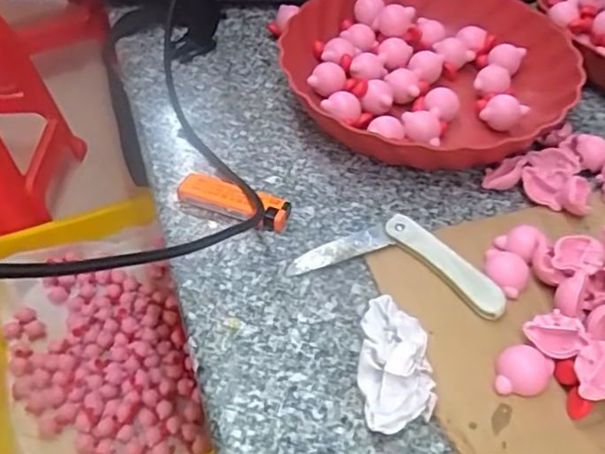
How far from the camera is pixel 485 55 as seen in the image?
0.529 m

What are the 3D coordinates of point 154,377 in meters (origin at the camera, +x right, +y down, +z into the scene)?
(-0.272, 0.278, 1.131)

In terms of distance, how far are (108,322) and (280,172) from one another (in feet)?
2.836

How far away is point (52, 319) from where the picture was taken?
123.9cm

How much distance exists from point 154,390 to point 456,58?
85.1 cm

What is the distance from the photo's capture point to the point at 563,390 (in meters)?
0.332

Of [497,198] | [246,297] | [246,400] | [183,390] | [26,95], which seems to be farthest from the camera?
[26,95]

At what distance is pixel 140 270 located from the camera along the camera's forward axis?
51.08 inches

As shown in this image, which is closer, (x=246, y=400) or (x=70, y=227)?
(x=246, y=400)

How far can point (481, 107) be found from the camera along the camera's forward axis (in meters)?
0.492

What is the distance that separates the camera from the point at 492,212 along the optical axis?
1.414ft

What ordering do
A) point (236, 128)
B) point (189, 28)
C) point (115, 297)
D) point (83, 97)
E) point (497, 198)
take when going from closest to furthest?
point (497, 198)
point (236, 128)
point (189, 28)
point (115, 297)
point (83, 97)

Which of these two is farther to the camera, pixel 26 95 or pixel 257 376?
pixel 26 95

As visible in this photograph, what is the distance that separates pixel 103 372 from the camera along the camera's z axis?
3.740ft

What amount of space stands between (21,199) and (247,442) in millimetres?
1125

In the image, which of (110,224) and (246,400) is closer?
(246,400)

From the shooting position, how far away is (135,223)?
52.75 inches

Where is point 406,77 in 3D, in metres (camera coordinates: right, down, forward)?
(0.088, -0.128, 0.497)

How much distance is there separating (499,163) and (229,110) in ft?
0.759

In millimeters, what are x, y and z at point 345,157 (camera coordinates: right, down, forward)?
(35, -56, 473)

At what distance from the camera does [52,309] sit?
125.1 cm

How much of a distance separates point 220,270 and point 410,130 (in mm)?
183

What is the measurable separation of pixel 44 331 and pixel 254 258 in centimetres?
95.5
